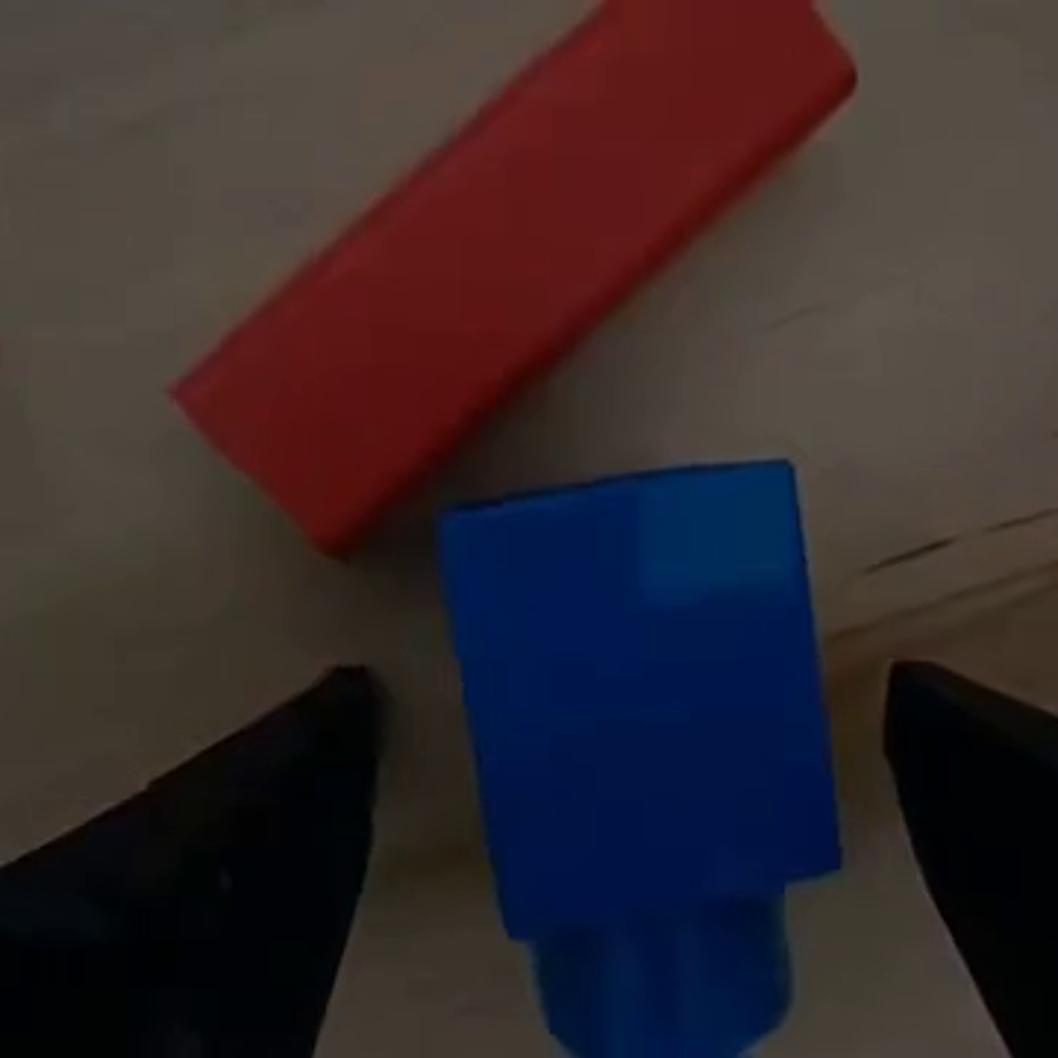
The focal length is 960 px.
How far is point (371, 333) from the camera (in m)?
0.094
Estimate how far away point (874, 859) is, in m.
0.119
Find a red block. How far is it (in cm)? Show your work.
Pixel: (677, 92)
Edges: (443, 148), (597, 318)
Span in the image = √((597 − 443)² + (318 − 148)²) = 229 px
Actual span ≈ 2.3 cm
Depth = focal length × actual span ÷ span in the image = 960 × 2.3 ÷ 229 = 9.6 cm
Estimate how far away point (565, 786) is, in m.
0.081
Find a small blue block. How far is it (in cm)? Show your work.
Pixel: (624, 583)
Edges: (611, 480), (681, 912)
Span in the image = √((681 − 611)² + (912 − 480)²) = 438 px
Actual span ≈ 3.8 cm
Depth = focal length × actual span ÷ span in the image = 960 × 3.8 ÷ 438 = 8.3 cm
